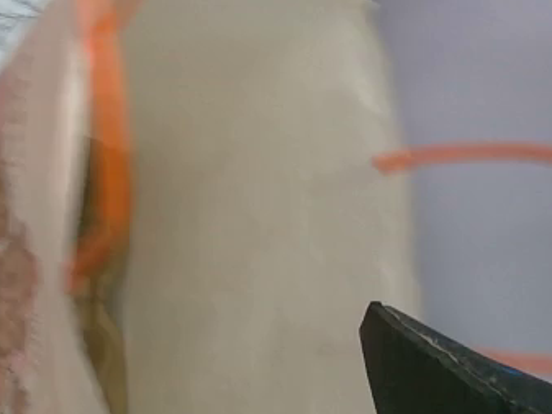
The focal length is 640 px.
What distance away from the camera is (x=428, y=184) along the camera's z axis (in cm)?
69.7

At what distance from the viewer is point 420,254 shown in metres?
0.71

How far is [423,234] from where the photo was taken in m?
0.71

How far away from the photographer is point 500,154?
25.23 inches

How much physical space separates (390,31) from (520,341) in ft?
1.11

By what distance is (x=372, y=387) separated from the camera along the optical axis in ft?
0.48

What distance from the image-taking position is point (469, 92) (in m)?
0.66

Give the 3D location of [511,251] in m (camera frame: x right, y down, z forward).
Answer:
(0.221, 0.043, 0.643)

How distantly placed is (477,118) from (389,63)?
4.63 inches

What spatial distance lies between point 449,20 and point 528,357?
1.096ft

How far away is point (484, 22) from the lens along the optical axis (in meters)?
0.64

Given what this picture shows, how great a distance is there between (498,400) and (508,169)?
1.899 feet

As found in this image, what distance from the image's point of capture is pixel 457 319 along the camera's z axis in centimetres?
69.2

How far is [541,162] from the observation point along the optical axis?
0.62 meters

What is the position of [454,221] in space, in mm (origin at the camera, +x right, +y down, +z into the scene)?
(178, 16, 683)

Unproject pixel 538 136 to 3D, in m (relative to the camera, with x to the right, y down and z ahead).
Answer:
(0.231, -0.062, 0.615)
